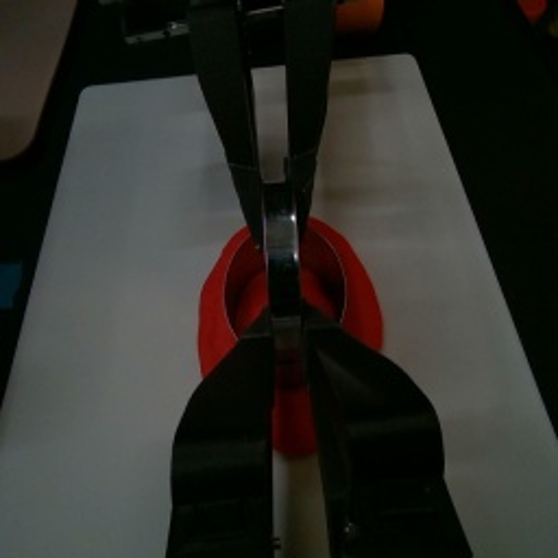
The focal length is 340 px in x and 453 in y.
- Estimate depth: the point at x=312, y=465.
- 156 mm, roughly.
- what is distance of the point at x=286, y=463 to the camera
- 156 mm from the camera.
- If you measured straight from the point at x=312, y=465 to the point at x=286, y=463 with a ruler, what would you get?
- Around 12 mm, point to point.
